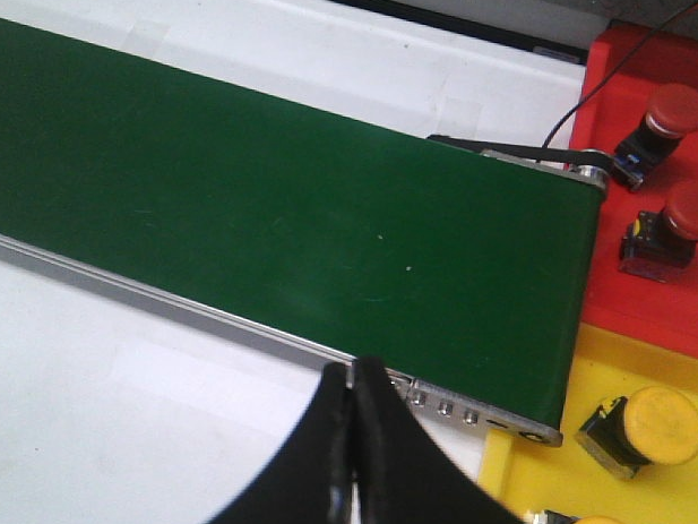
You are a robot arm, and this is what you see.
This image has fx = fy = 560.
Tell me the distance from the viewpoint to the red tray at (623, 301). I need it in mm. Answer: The camera is separated from the red tray at (623, 301) by 379 millimetres.
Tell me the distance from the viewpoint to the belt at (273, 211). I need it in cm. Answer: The camera sees the belt at (273, 211) at a depth of 33 centimetres.
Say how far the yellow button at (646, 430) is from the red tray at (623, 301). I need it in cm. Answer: A string stretched from the yellow button at (646, 430) to the red tray at (623, 301) would measure 12 centimetres.
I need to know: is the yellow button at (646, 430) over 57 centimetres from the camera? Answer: no
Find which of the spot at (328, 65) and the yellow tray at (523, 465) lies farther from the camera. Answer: Between the spot at (328, 65) and the yellow tray at (523, 465), the more distant from the lens is the spot at (328, 65).
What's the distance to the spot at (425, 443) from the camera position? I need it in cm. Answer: The distance from the camera to the spot at (425, 443) is 8 centimetres.
